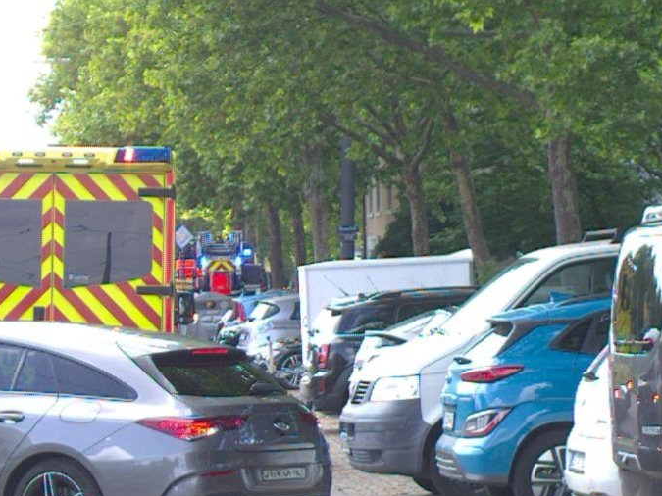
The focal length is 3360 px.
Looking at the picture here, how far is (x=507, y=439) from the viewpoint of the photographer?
2265 centimetres

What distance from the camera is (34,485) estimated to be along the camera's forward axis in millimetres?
19743

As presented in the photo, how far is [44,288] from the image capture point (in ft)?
97.2

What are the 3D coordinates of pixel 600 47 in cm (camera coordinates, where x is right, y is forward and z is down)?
(411, 5155, -303)

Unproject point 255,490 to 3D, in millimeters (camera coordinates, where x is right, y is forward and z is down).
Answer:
(-435, 19379, 1393)

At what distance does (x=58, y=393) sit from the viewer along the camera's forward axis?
19.6 m

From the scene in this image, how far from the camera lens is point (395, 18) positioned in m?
60.0

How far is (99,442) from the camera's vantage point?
19.4 m

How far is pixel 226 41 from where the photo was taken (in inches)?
2400

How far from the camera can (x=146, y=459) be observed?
19257 mm

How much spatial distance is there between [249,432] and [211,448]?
9.7 inches

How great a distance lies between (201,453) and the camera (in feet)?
62.9

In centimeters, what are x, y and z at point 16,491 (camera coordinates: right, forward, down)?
(-186, 1974, 143)

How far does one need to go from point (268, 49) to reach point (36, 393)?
42789mm
